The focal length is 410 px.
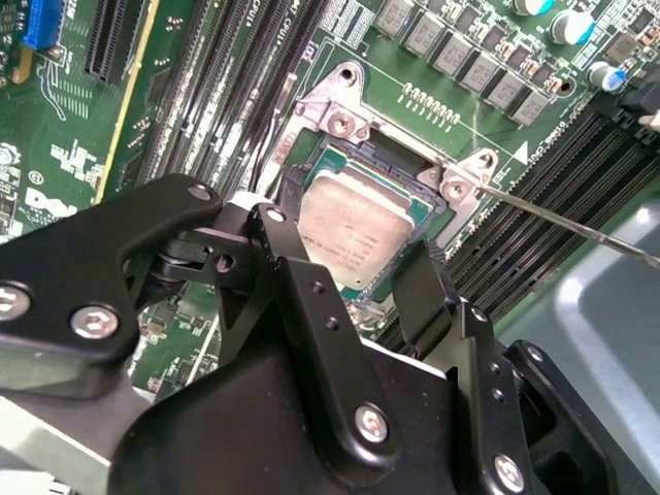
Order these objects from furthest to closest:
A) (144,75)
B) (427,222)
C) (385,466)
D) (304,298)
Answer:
1. (427,222)
2. (144,75)
3. (304,298)
4. (385,466)

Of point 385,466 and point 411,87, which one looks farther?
point 411,87

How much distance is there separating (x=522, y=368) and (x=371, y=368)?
0.062m

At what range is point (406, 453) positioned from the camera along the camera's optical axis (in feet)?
0.234

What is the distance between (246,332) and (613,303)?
0.135 metres

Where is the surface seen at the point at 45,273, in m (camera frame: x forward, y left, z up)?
(0.065, 0.045, -0.005)

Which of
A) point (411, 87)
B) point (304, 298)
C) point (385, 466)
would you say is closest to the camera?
point (385, 466)

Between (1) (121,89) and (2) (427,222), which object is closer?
(1) (121,89)

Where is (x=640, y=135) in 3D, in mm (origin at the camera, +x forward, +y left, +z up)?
(123, -95, 33)

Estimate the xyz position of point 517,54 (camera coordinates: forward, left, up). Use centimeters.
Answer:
(12.3, -5.7, 5.8)

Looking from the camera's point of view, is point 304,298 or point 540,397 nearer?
point 304,298

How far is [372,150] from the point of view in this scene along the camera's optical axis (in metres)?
0.139

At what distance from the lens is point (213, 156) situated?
142 mm

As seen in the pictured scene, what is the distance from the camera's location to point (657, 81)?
0.370 feet

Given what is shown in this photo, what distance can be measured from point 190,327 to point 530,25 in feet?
0.581

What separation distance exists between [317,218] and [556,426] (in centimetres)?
9.4

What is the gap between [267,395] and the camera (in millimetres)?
69

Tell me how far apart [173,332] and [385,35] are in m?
0.155

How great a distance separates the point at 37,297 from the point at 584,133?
0.504ft

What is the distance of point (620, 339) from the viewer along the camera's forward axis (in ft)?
0.465

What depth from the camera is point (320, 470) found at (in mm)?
61

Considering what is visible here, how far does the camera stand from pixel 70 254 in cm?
7.1

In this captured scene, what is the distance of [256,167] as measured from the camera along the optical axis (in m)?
0.144
